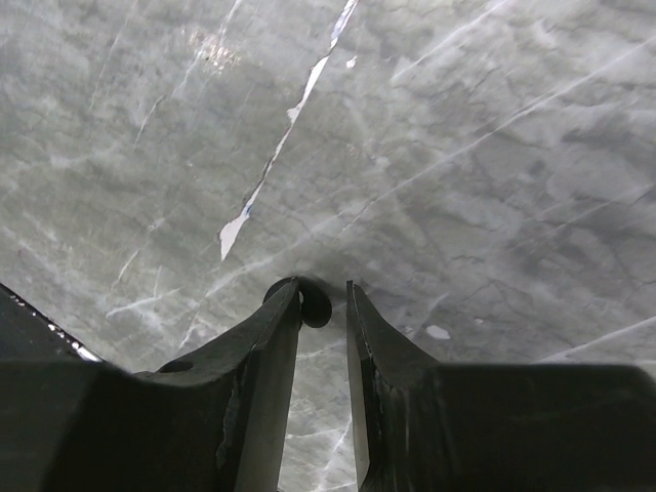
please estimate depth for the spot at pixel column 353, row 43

Around 12.0 cm.

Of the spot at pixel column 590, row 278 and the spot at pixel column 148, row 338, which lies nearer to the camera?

The spot at pixel column 590, row 278.

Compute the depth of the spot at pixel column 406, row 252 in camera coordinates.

Around 14.0 cm.

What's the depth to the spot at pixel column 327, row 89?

Around 12.7 cm.

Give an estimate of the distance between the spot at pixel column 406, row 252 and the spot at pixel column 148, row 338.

Around 13.8 cm.

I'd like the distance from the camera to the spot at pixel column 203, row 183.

Around 15.4 cm.

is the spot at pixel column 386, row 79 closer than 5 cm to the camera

Nope.

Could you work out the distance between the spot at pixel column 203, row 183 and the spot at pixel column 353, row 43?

Around 7.5 cm.

